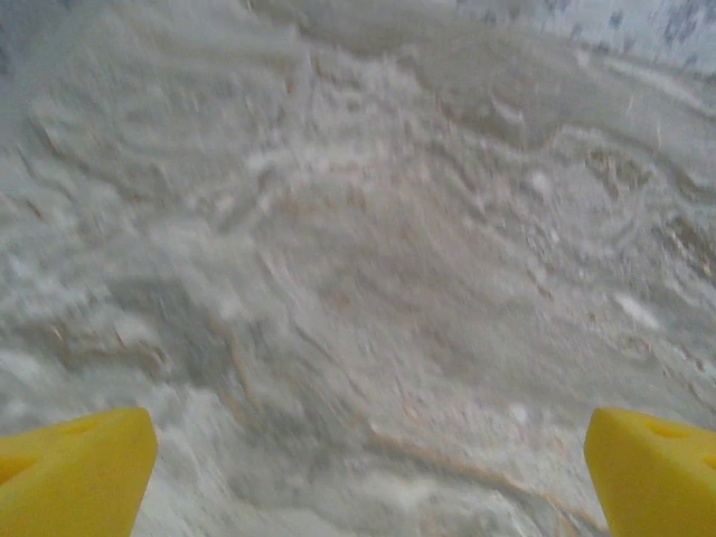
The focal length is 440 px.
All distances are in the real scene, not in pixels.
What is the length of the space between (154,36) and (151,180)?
14.2 cm

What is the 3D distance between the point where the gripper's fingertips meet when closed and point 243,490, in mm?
158

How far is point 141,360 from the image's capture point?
23.8 cm

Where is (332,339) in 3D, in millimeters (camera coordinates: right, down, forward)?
(-18, 41, 256)

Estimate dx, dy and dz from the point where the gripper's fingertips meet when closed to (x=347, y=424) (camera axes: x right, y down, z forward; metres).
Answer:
(-0.010, 0.049, 0.144)

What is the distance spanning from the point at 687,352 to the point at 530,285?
0.357ft

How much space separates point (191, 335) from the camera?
24.7cm

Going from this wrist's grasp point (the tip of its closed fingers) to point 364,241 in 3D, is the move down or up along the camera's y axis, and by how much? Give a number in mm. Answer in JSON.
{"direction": "up", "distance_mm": 53}

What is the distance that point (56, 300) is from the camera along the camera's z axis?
246 millimetres

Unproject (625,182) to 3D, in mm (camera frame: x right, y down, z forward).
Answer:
(204, -67, 338)

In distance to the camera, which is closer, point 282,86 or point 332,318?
point 332,318

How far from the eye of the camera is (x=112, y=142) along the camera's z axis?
29.7 cm

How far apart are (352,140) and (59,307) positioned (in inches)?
8.47

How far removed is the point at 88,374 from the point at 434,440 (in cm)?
18.9

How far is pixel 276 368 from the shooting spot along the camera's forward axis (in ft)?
0.804

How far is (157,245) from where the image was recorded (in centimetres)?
26.8

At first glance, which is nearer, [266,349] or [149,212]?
[266,349]

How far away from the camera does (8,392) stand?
0.733 feet

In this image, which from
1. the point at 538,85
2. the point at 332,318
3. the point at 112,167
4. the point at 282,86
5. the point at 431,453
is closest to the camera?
the point at 431,453

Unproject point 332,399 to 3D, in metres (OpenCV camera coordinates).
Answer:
(-0.017, 0.072, 0.241)

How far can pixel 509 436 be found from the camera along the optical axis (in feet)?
0.801

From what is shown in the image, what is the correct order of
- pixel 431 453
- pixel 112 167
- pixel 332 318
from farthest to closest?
1. pixel 112 167
2. pixel 332 318
3. pixel 431 453

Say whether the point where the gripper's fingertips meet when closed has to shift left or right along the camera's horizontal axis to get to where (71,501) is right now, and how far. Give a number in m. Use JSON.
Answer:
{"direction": "left", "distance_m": 0.048}

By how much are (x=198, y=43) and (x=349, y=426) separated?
314 mm

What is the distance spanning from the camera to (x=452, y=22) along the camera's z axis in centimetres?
39.9

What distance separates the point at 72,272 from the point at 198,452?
13.0 cm
